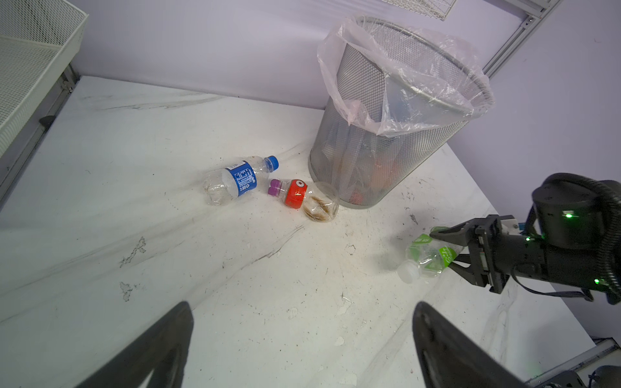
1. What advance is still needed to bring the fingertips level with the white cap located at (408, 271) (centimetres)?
21.6 cm.
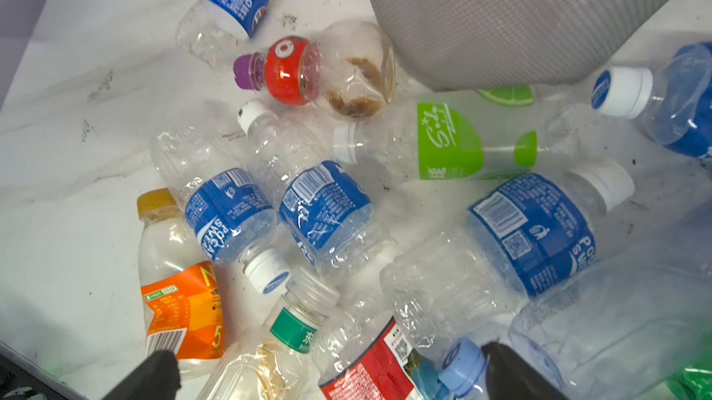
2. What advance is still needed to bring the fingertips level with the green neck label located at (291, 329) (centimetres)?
11.3 cm.
